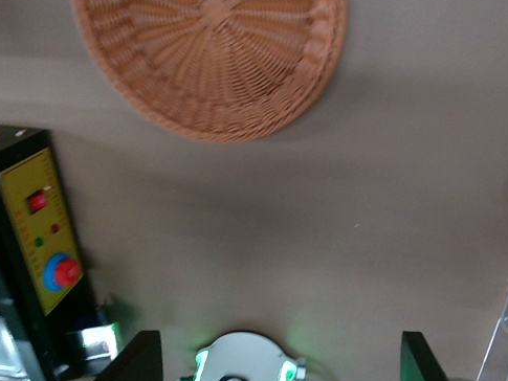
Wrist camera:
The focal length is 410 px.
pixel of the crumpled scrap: Not in frame
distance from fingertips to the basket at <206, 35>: 43 cm
